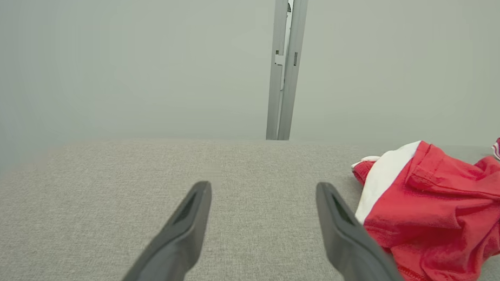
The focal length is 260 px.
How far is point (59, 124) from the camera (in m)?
0.77
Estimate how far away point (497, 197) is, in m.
0.21
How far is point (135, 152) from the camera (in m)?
0.44
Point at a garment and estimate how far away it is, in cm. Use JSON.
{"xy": [441, 216], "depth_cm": 22.3}
